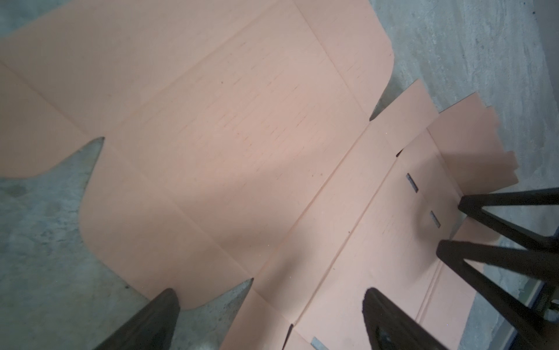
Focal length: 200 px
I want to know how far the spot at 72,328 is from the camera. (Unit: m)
The depth is 0.08 m.
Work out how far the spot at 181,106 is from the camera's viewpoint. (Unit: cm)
Looks like 11 cm.
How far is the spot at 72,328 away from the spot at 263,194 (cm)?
Estimated: 10 cm.
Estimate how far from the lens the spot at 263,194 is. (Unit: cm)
Estimated at 12 cm.
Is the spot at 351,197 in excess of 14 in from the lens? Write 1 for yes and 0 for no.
0
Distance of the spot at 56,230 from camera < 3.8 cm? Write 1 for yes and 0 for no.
0
